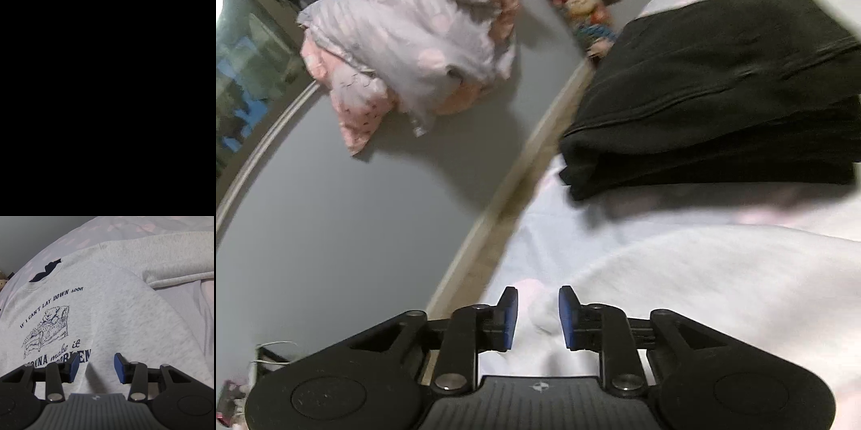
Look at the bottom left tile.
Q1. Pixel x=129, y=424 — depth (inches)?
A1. 1.6 in

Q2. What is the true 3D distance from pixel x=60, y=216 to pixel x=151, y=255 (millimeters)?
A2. 1655 mm

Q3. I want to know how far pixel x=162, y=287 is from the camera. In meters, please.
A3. 0.234 m

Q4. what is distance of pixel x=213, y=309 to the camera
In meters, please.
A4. 0.169 m

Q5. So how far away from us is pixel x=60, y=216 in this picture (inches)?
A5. 51.2 in

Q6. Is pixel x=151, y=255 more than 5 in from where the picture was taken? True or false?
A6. true

